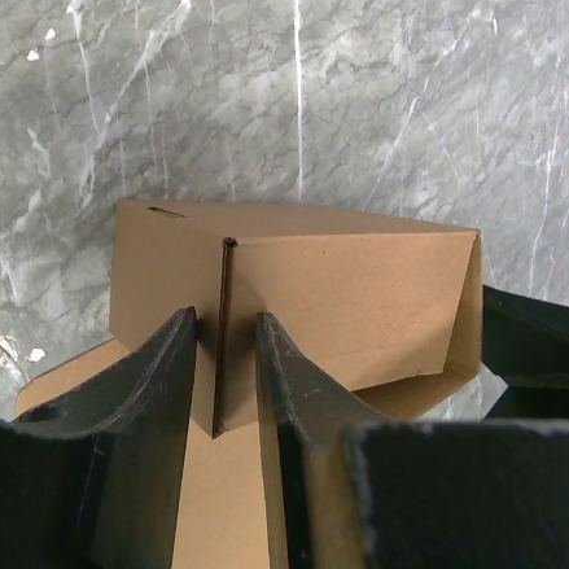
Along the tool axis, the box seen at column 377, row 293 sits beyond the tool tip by 2.0 centimeters.
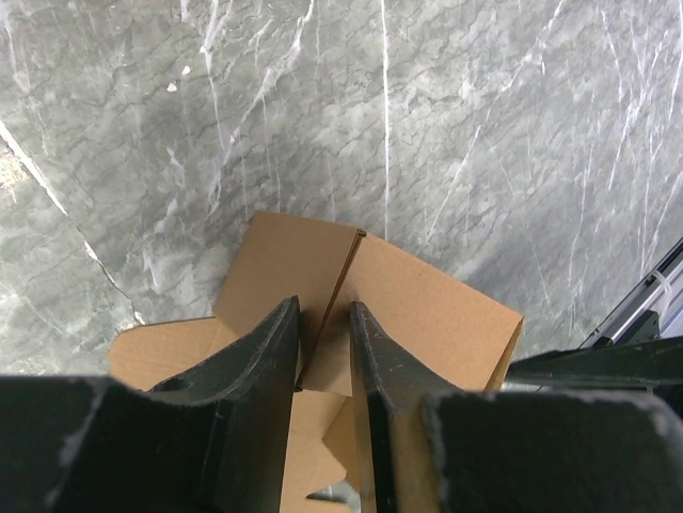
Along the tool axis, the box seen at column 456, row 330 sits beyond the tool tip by 1.1 centimeters.
